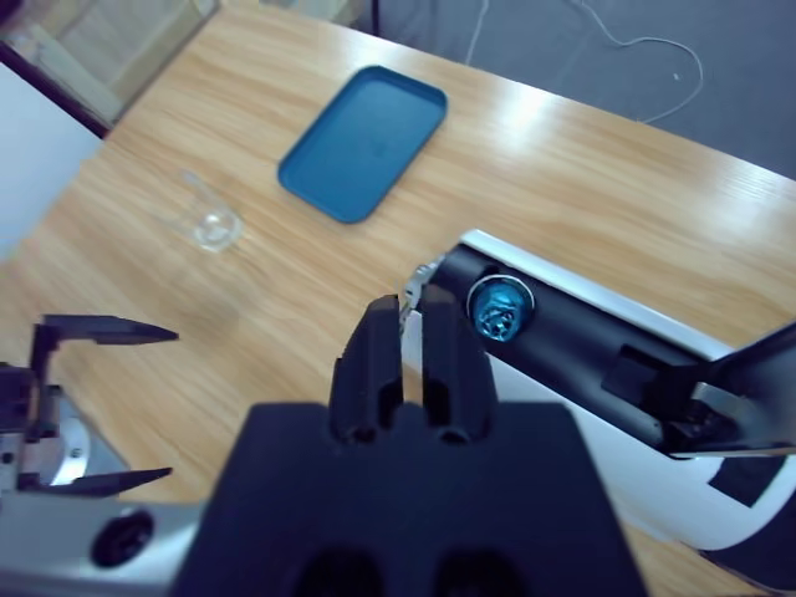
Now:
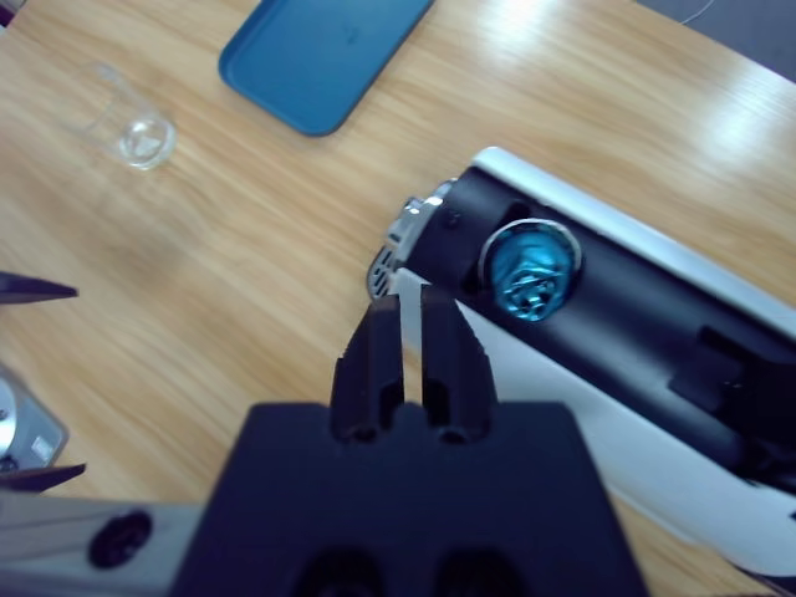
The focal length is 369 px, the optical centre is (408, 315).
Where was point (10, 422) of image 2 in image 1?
[82, 459]
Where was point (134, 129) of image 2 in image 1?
[208, 221]
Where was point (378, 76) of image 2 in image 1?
[400, 177]
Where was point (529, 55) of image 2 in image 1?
[520, 156]
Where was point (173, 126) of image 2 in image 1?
[240, 218]
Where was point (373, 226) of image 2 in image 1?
[396, 292]
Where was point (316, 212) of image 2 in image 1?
[350, 281]
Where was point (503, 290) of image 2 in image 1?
[479, 320]
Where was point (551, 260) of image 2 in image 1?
[508, 299]
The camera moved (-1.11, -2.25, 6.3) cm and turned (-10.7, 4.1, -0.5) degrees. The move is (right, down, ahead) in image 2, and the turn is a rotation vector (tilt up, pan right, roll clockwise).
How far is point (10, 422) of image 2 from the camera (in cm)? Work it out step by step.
Same point in image 1: (82, 459)
Lens distortion: too large to triangulate
Depth by eye ≈ 37.9 cm
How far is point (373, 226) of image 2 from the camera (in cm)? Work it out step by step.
Same point in image 1: (396, 292)
Lens distortion: small
Corrected for the turn = (396, 292) rotated by (10.7, -4.1, 0.5) degrees = (369, 221)
Parallax in y = 221 − 226 = -5 px, too small to triangulate
Depth by eye ≈ 37.8 cm
